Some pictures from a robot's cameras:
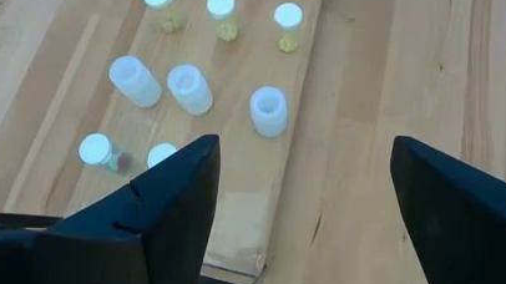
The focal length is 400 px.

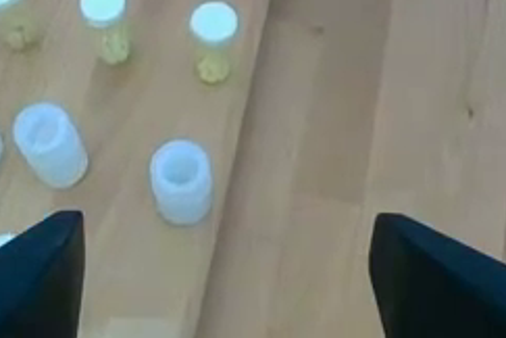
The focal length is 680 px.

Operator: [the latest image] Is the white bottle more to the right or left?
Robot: left
